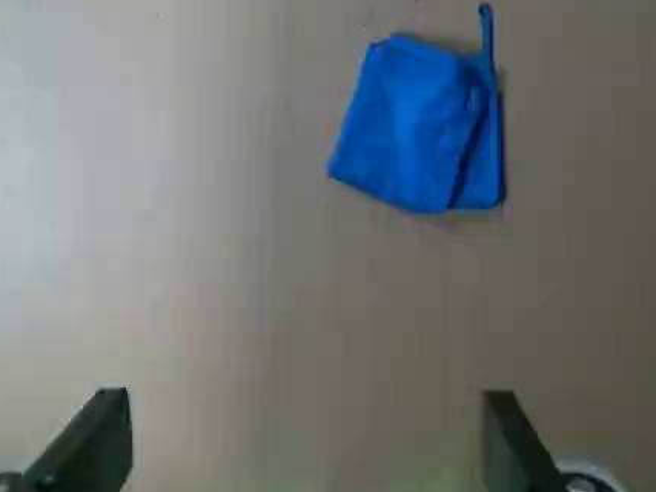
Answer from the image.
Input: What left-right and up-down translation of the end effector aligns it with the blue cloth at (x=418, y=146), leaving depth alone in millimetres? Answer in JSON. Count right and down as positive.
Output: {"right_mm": 77, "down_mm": -46}
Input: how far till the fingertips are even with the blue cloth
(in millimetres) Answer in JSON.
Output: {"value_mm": 403}
